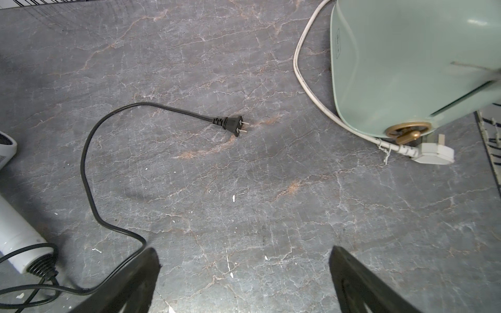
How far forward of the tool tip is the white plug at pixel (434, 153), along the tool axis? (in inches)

Something like 5.1in.

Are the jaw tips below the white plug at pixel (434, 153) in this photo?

Yes.

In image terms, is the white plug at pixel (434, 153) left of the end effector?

No

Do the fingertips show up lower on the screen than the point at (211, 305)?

No.

